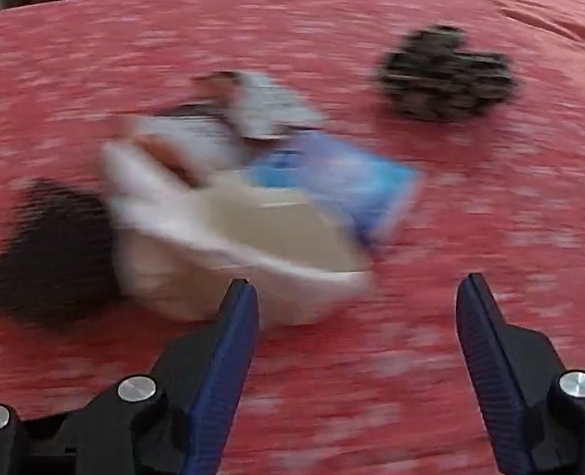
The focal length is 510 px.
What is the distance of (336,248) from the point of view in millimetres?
208

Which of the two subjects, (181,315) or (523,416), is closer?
(523,416)

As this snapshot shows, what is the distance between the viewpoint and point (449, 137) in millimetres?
295

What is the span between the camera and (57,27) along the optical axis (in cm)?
38.4

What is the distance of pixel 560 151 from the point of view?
0.952 ft

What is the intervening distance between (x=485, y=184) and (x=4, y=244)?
255mm

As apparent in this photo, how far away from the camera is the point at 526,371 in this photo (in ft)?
0.27

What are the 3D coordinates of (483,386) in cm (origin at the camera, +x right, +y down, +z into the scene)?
(3.6, 3.0, 9.2)

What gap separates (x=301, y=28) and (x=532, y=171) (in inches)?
8.57

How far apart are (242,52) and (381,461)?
0.29 m

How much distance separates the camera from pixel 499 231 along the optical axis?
24.5 cm

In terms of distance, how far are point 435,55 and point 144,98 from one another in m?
0.18

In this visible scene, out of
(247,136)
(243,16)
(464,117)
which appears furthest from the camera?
(243,16)

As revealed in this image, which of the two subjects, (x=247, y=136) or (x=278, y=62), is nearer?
(x=247, y=136)

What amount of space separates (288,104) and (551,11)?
114.5 cm

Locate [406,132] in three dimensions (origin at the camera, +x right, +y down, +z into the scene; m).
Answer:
(0.068, -0.062, 0.297)

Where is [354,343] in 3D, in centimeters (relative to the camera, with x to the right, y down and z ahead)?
(2.4, 4.3, 20.4)

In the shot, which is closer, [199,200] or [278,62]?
[199,200]

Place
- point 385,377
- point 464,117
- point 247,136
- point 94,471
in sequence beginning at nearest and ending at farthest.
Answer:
point 94,471, point 385,377, point 247,136, point 464,117

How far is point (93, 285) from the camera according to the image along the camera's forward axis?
0.20 m

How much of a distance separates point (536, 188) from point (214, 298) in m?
0.19

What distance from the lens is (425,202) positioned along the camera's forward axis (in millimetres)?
258

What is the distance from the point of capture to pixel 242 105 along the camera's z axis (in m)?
0.27
